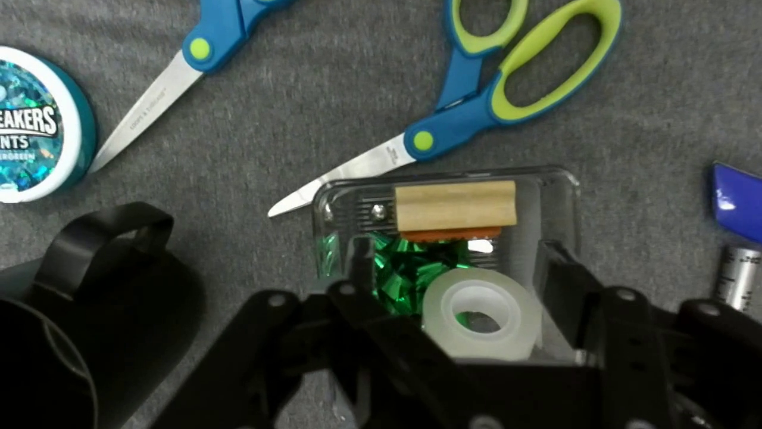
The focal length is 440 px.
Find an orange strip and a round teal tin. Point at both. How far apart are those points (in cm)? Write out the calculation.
Orange strip: at (449, 235), depth ≈ 19.3 cm
Round teal tin: at (45, 125), depth ≈ 21.8 cm
Difference in the image plane ≈ 20.5 cm
Depth difference = 21.8 − 19.3 = 2.5 cm
Total distance = √(difference in the image plane² + depth difference²) = √(20.5² + 2.5²) = 20.7 cm
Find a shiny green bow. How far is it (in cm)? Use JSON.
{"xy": [394, 285], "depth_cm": 22.3}
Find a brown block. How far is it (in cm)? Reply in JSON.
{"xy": [455, 205], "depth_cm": 18.5}
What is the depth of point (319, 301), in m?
0.117
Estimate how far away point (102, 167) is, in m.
0.240
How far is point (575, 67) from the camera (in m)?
0.226
